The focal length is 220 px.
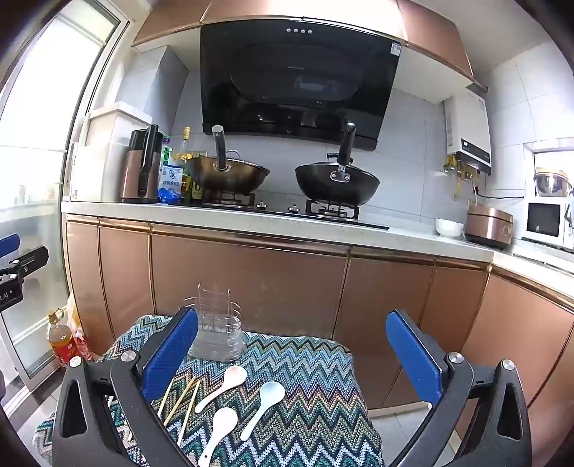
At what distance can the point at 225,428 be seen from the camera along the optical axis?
0.869 ft

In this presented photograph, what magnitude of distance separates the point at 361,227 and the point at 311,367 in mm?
368

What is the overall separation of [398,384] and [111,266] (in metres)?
1.140

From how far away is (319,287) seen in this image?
22.83 inches

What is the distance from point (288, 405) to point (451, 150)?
141.4cm

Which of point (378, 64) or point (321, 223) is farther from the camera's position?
point (378, 64)

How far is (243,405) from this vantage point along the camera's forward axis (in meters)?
0.336

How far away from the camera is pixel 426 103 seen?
0.979m

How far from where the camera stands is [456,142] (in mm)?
903

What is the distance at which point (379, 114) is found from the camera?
849mm

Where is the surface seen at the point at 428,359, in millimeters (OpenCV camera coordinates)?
(56, 47, 69)

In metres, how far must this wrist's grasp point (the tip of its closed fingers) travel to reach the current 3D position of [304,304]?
0.478

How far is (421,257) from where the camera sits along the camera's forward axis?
0.568 metres

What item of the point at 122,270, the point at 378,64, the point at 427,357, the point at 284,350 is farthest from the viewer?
the point at 378,64

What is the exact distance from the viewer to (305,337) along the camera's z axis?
58.5 centimetres

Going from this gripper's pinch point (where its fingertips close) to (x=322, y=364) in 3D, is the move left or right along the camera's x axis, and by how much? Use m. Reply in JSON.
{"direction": "right", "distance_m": 0.071}

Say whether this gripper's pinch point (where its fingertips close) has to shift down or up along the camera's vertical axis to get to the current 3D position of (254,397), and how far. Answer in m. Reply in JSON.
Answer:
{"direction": "down", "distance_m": 0.268}

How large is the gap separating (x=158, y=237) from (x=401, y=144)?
123.0 centimetres

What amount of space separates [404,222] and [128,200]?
128.3 cm

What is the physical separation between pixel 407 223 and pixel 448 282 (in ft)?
1.950

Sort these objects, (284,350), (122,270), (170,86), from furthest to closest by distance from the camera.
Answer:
1. (170,86)
2. (122,270)
3. (284,350)

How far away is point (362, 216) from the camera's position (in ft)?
3.649

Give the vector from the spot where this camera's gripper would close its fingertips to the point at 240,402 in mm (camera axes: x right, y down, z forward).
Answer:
(-103, 270, 212)

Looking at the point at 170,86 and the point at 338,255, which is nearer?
the point at 338,255

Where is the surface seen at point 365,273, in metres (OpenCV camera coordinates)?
(0.196, 0.077, 0.574)

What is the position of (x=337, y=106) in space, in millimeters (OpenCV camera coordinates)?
(202, -620, 845)

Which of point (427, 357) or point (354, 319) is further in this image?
point (354, 319)
